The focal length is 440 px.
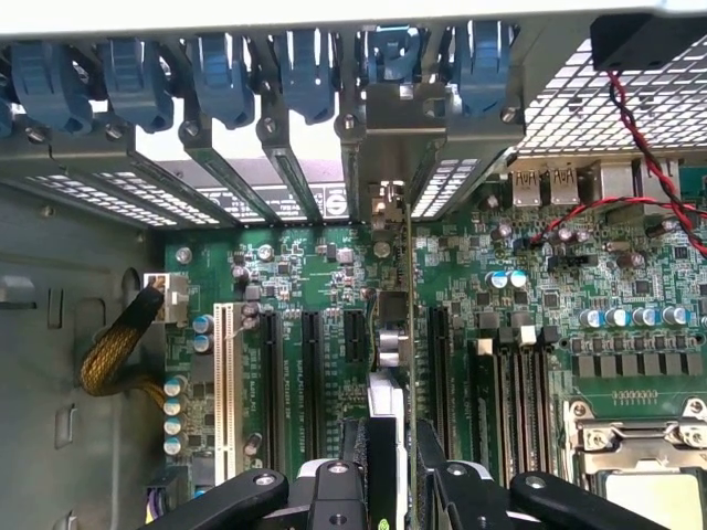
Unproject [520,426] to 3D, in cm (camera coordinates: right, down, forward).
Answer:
(8.1, 7.5, 20.8)

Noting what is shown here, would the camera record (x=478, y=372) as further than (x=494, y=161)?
Yes

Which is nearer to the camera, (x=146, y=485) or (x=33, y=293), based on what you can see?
(x=33, y=293)

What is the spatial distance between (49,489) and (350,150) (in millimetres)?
152

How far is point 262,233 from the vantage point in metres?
0.222

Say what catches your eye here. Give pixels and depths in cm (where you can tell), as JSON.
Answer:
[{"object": "blue slot latches", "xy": [305, 65], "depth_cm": 9.7}, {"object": "gpu", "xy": [410, 331]}, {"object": "processor socket", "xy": [641, 475], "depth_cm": 20.1}, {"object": "yellow braided cable", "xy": [117, 354]}]

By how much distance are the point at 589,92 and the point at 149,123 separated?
0.126 meters

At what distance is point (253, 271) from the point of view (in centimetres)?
22.0

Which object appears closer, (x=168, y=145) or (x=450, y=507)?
(x=450, y=507)

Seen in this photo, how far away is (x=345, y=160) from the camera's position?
0.125 metres

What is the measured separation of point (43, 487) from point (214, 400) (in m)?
0.078

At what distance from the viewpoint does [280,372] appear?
21.4 cm

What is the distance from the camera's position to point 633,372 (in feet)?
0.680

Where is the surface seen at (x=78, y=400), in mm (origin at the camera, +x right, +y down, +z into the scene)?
(-104, 49, 163)

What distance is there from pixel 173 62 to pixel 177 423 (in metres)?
0.167

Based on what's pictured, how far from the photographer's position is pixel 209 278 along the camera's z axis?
220 mm

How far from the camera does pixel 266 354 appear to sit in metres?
0.214

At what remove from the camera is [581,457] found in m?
0.205
